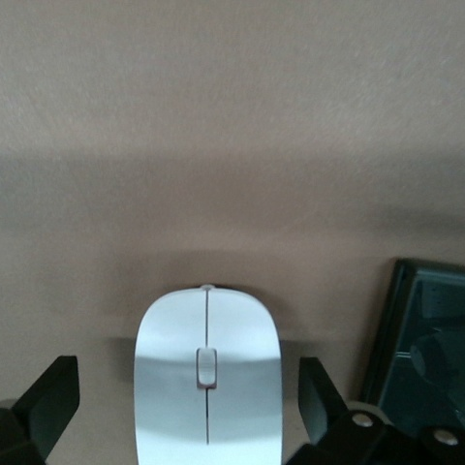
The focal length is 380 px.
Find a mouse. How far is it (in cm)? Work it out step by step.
Position in the image: (207, 375)
Edge pixels: (134, 374), (281, 374)
Span in the image = 281 - 134 = 147 px
Physical span ≈ 5.4 cm
Distance from the camera = focal length × physical span / span in the image = 380 × 5.4 / 147 = 14.0 cm
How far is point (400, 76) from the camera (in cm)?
12.9
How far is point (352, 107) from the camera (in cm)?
13.2
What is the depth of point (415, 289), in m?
0.134
